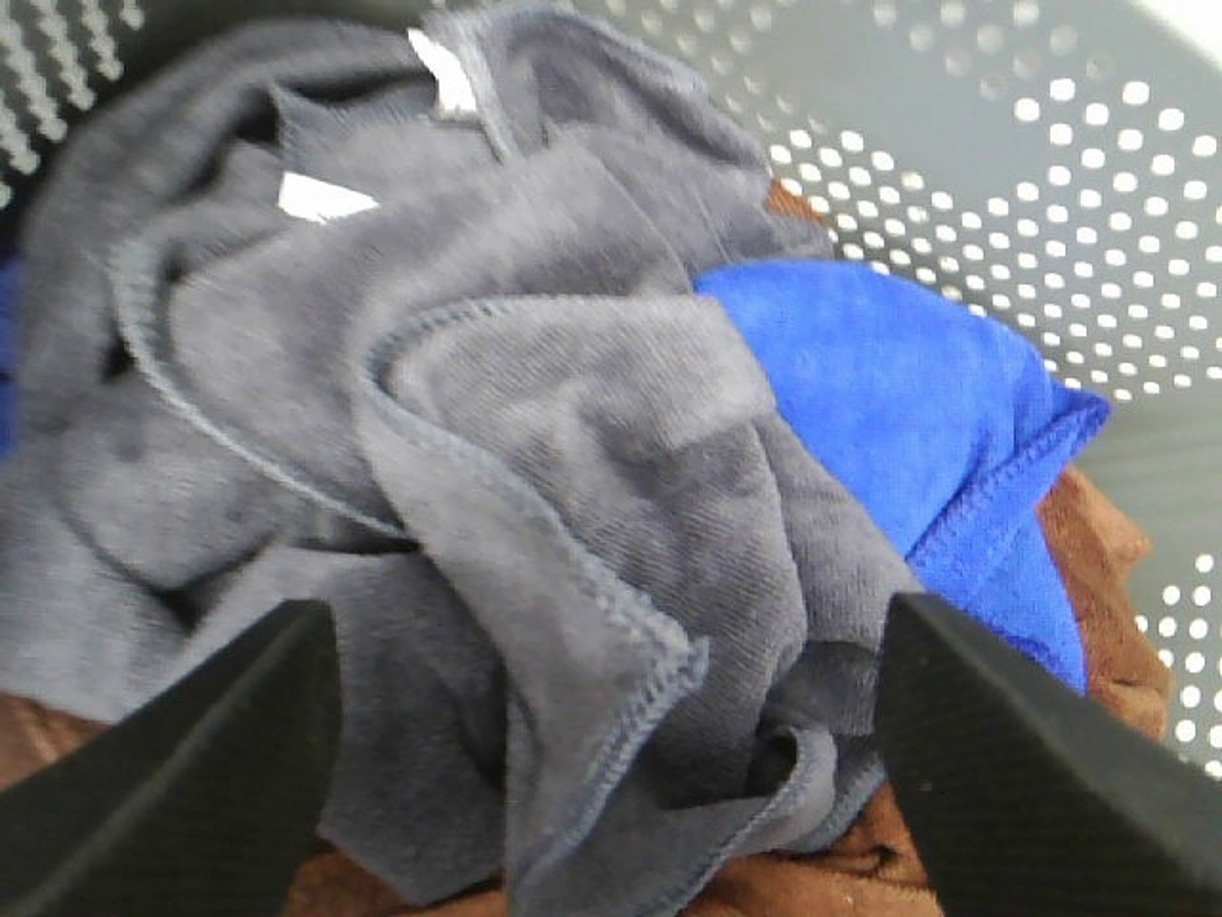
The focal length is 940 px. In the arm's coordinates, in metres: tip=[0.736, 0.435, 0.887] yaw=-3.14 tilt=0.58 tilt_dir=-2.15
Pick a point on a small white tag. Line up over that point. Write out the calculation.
Small white tag: pixel (308, 199)
Where the gripper would land: (569, 648)
Error right in the image ~ -0.035 m
Error up in the image ~ 0.087 m
Image right, in the arm's axes = (cos(yaw), sin(yaw)) = (cos(-3.14), sin(-3.14)) = (-1.000, -0.002)
Image up, in the arm's axes = (-sin(yaw), cos(yaw)) = (0.002, -1.000)
Move = error right * image right + error up * image up = -0.035 * (-1.000, -0.002) + 0.087 * (0.002, -1.000) = (0.035, -0.087) m
Goal = tip + move = (0.736, 0.435) + (0.035, -0.087) = (0.771, 0.348) m
Length of the move = sqrt(0.035**2 + (-0.087)**2) = 0.094 m
Lined up to begin with (within 0.02 m)? 0.094 >= 0.02, so no
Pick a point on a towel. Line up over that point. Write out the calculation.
Towel: pixel (923, 402)
Where the gripper would land: (569, 648)
Error right in the image ~ 0.121 m
Error up in the image ~ 0.051 m
Image right, in the arm's axes = (cos(yaw), sin(yaw)) = (cos(-3.14), sin(-3.14)) = (-1.000, -0.002)
Image up, in the arm's axes = (-sin(yaw), cos(yaw)) = (0.002, -1.000)
Move = error right * image right + error up * image up = 0.121 * (-1.000, -0.002) + 0.051 * (0.002, -1.000) = (-0.121, -0.051) m
Goal = tip + move = (0.736, 0.435) + (-0.121, -0.051) = (0.615, 0.384) m
Length of the move = sqrt((-0.121)**2 + (-0.051)**2) = 0.131 m
Lined up to begin with (within 0.02 m)? 0.131 >= 0.02, so no
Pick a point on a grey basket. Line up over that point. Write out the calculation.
Grey basket: pixel (1012, 153)
Where the gripper would land: (569, 648)
Error right in the image ~ 0.124 m
Error up in the image ~ 0.109 m
Image right, in the arm's axes = (cos(yaw), sin(yaw)) = (cos(-3.14), sin(-3.14)) = (-1.000, -0.002)
Image up, in the arm's axes = (-sin(yaw), cos(yaw)) = (0.002, -1.000)
Move = error right * image right + error up * image up = 0.124 * (-1.000, -0.002) + 0.109 * (0.002, -1.000) = (-0.124, -0.109) m
Goal = tip + move = (0.736, 0.435) + (-0.124, -0.109) = (0.612, 0.326) m
Length of the move = sqrt((-0.124)**2 + (-0.109)**2) = 0.165 m
Lined up to begin with (within 0.02 m)? 0.165 >= 0.02, so no
